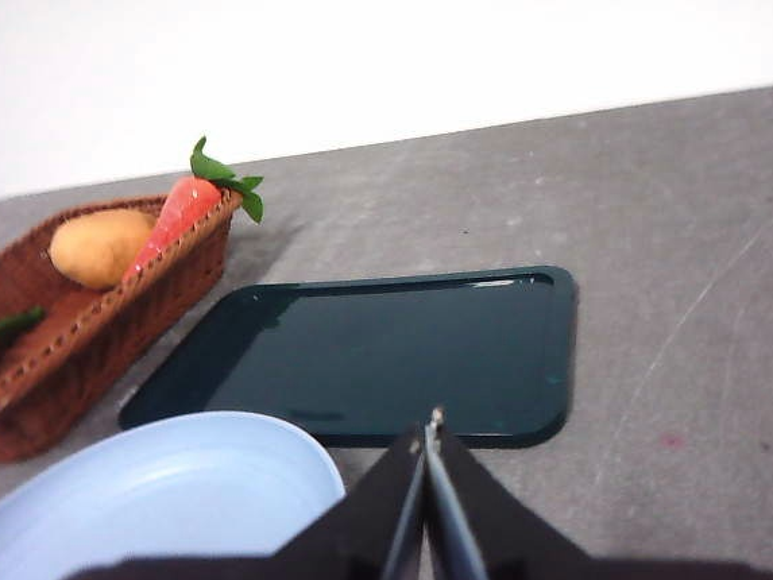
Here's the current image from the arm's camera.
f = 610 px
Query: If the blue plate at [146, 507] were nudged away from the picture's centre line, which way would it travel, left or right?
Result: Left.
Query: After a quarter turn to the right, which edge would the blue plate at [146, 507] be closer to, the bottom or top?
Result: Top.
